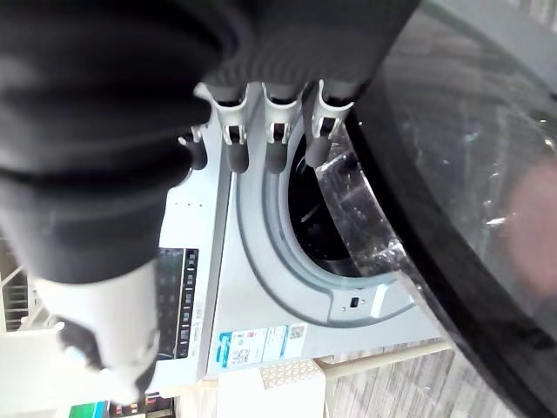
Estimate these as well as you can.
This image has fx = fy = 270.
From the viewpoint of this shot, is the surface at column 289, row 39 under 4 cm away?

No

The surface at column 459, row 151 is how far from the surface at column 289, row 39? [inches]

A string stretched from the surface at column 289, row 39 to the surface at column 459, row 151 would measure 7.0 in.

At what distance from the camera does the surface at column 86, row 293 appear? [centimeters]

The distance from the camera to the surface at column 86, row 293 is 6.7 cm.

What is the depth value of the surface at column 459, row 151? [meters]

The camera sees the surface at column 459, row 151 at a depth of 0.188 m.

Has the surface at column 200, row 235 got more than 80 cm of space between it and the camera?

No

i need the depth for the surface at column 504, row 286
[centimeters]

In camera coordinates, the surface at column 504, row 286 has a depth of 14.6 cm.

